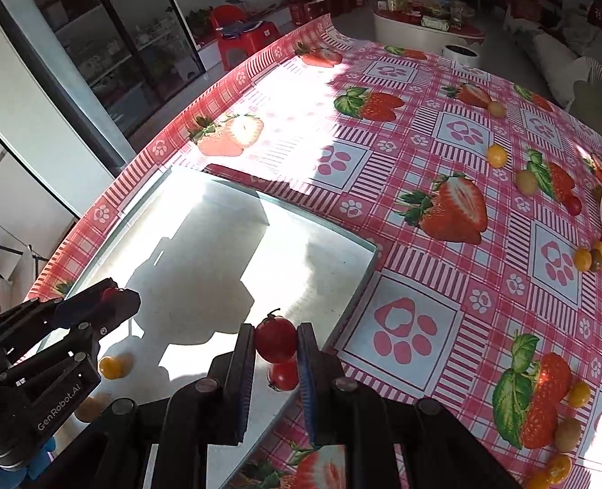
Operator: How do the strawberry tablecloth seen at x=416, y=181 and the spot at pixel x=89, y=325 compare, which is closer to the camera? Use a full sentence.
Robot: Of the strawberry tablecloth seen at x=416, y=181 and the spot at pixel x=89, y=325, the one in front from the camera's view is the spot at pixel x=89, y=325.
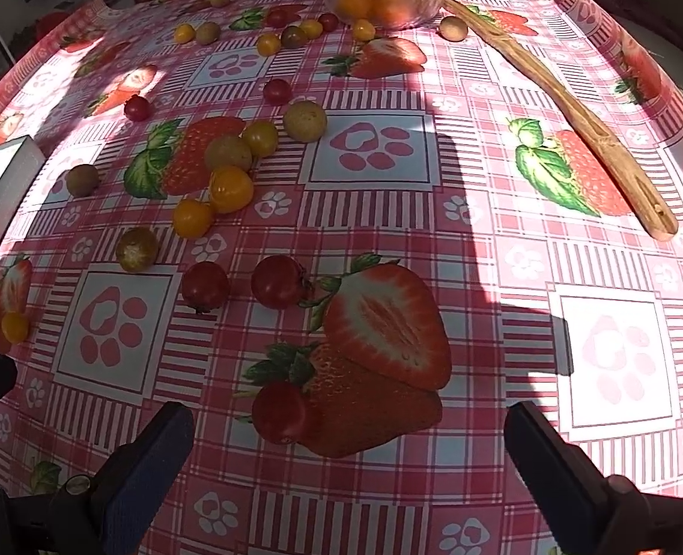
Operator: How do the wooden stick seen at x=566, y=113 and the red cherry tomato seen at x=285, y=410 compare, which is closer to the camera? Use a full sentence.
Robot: Of the wooden stick seen at x=566, y=113 and the red cherry tomato seen at x=285, y=410, the one in front from the camera's view is the red cherry tomato.
